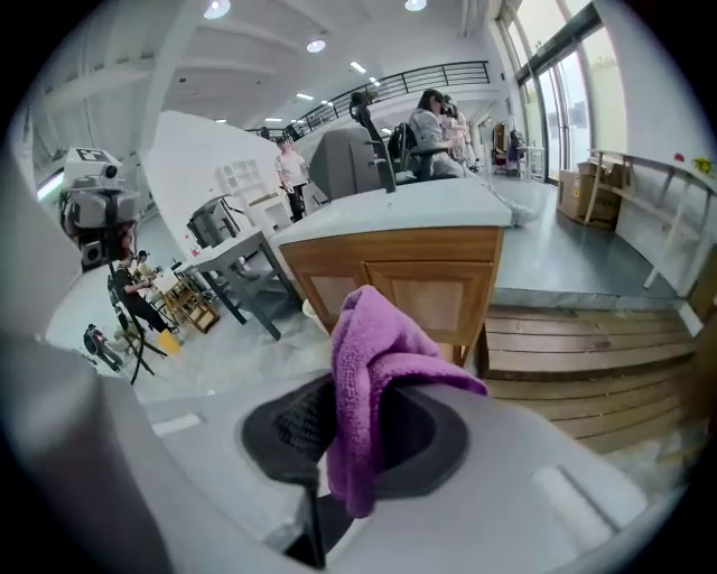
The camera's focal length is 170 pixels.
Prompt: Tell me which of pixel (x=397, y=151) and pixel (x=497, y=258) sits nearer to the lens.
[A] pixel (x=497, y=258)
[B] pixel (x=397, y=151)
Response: A

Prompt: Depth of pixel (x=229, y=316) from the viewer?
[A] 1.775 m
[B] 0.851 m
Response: A

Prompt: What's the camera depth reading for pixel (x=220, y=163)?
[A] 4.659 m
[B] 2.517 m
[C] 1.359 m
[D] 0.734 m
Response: B

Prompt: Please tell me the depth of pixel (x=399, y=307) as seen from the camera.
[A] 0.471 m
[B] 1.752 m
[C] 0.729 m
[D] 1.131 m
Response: A

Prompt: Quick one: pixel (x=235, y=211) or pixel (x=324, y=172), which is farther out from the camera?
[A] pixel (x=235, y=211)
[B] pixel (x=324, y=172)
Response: A

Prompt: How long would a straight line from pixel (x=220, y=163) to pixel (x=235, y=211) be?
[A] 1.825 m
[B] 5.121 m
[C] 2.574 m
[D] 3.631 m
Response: A

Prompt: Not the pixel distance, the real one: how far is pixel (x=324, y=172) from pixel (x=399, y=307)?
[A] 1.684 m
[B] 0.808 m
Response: B

